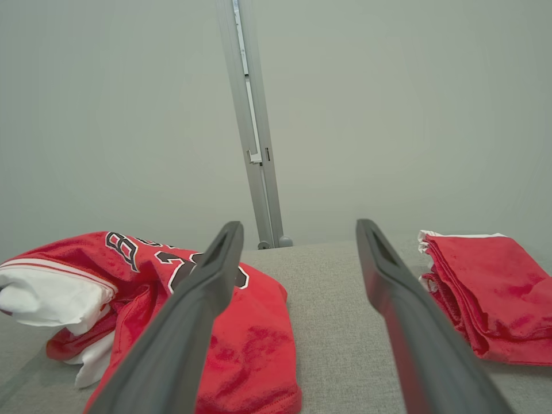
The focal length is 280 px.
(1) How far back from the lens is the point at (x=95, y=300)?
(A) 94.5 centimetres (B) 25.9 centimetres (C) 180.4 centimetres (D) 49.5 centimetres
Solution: B
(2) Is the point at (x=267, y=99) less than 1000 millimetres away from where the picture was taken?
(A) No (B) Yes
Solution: B
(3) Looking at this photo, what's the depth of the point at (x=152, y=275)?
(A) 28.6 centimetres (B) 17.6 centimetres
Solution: A
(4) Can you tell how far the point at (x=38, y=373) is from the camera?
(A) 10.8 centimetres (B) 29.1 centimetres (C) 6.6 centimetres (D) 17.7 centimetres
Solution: B
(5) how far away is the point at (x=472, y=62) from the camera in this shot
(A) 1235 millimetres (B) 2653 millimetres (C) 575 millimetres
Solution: C
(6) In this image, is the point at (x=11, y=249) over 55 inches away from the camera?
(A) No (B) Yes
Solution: A
